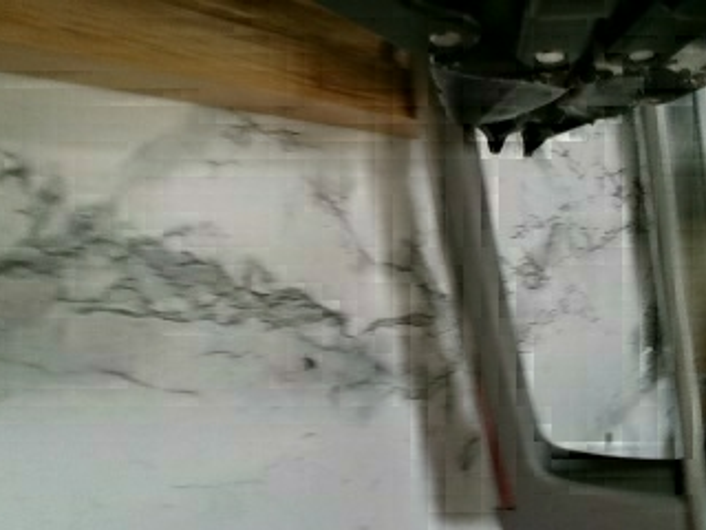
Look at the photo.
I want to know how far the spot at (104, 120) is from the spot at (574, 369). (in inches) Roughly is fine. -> ~9in
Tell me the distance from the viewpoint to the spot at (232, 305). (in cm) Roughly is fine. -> ~18cm
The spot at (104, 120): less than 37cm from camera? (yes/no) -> Yes
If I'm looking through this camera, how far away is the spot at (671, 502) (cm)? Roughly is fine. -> ~18cm
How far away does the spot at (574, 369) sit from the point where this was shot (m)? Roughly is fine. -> ~0.30m
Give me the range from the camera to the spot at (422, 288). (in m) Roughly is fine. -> ~0.23m
